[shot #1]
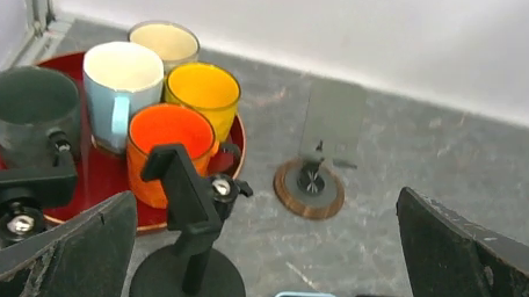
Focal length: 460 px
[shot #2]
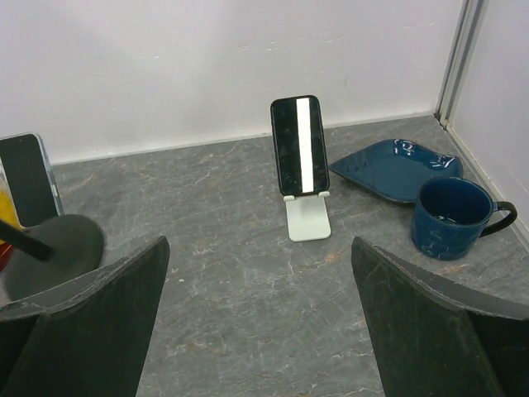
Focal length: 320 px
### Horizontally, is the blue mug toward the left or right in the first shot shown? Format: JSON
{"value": "left"}

